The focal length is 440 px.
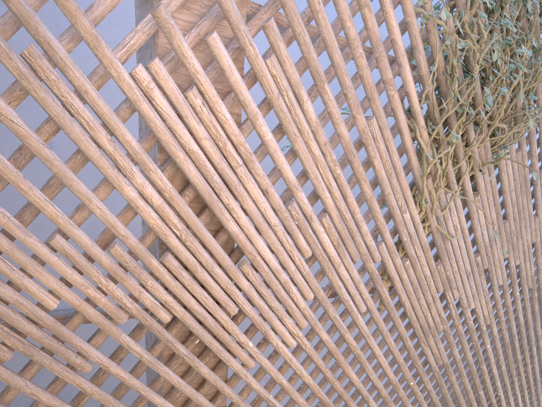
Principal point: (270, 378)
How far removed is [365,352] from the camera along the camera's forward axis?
191 cm

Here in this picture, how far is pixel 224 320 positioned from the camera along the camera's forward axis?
1327 mm

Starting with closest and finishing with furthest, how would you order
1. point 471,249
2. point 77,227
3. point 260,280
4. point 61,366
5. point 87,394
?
point 77,227, point 61,366, point 87,394, point 260,280, point 471,249

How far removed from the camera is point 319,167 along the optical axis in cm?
133

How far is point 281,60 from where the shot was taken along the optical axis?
113 cm

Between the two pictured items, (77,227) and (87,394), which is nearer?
(77,227)

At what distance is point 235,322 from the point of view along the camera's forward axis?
1430 mm

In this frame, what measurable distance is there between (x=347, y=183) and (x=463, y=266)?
35.3 inches

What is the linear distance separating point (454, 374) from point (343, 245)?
1.35 metres

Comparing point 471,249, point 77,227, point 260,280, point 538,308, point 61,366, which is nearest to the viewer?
point 77,227

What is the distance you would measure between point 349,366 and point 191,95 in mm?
1103

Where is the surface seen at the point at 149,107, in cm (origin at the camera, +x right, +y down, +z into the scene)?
(-27, -61, 98)

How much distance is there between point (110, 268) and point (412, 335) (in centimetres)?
150

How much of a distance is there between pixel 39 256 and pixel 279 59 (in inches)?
31.2

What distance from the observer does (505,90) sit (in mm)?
1489

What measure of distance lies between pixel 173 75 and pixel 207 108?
12 centimetres

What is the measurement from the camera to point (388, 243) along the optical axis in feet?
5.41

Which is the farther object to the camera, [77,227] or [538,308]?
[538,308]

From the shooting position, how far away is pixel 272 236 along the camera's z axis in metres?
1.32

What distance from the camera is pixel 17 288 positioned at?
1015 millimetres

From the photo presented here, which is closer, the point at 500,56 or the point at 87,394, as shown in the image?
the point at 87,394

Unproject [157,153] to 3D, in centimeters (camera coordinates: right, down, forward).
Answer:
(-29, -58, 112)

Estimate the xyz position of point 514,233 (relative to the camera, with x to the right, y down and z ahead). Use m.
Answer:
(1.22, -0.73, 2.18)
